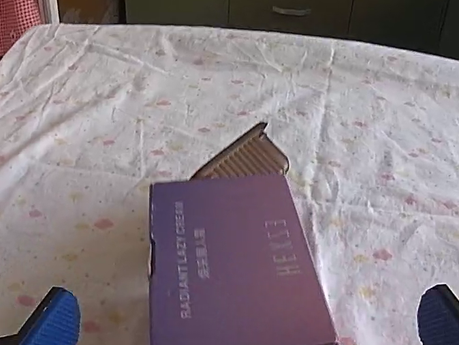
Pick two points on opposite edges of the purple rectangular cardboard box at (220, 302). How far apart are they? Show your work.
Physical size ≈ 5.3 cm
Edge pixels: (150, 309), (323, 294)
Apparent size = √((323 - 150)² + (309 - 294)²) = 174 px
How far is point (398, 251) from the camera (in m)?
0.24
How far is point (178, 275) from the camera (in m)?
0.13
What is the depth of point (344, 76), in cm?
40.5
